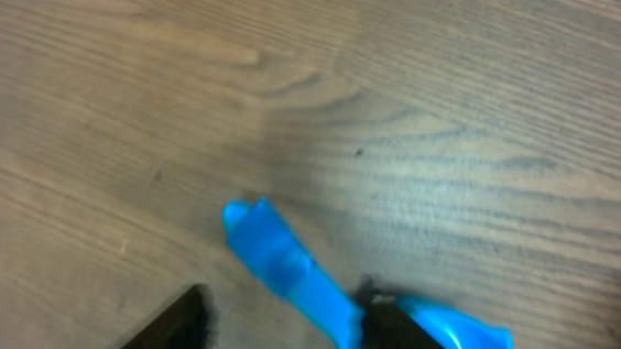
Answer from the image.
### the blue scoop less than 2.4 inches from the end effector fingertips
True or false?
False

